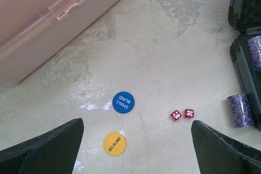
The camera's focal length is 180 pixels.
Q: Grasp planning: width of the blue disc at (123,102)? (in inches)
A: 2.0 inches
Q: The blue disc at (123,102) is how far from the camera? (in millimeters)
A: 405 millimeters
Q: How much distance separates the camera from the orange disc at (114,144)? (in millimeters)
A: 384 millimeters
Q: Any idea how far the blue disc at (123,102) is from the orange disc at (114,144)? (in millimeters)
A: 90 millimeters
